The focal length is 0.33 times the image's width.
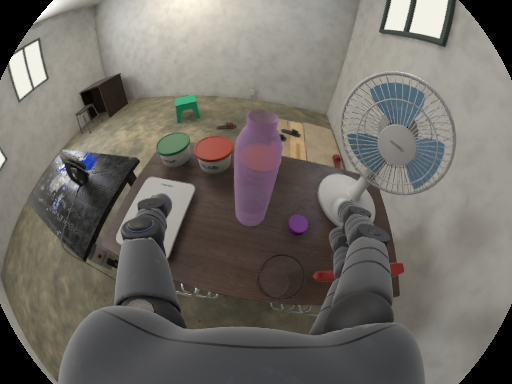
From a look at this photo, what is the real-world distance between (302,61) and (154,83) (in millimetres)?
2768

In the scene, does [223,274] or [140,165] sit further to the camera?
[140,165]

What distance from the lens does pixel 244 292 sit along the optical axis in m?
0.304

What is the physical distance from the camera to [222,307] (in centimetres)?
87.2

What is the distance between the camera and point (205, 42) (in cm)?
183.7

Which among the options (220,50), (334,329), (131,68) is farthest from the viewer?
(131,68)

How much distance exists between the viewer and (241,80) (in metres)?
2.369

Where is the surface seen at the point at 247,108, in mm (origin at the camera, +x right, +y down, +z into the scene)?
(-131, -1291, 2384)

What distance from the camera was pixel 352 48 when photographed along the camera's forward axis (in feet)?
4.798

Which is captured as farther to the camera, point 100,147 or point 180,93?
point 180,93

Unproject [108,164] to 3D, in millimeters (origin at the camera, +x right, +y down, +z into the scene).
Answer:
(-863, -161, 709)

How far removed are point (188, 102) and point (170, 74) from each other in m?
1.284

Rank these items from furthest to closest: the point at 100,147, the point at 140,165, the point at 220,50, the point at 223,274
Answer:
1. the point at 220,50
2. the point at 100,147
3. the point at 140,165
4. the point at 223,274

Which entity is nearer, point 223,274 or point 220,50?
point 223,274

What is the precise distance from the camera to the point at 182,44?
6.036 ft

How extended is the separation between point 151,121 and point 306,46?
8.458 ft

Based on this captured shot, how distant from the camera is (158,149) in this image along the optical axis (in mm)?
444

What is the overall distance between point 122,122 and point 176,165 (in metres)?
2.788

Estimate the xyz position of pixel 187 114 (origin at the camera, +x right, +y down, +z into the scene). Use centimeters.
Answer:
(-101.8, -115.1, 217.8)

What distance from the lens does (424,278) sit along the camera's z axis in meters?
0.478

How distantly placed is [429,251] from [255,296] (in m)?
0.945

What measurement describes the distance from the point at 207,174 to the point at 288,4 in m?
2.711

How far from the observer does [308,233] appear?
1.308 feet
